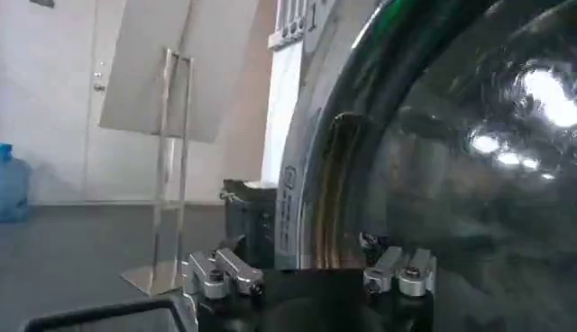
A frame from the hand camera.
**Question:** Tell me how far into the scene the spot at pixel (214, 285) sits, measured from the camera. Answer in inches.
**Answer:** 5.2 inches, roughly.

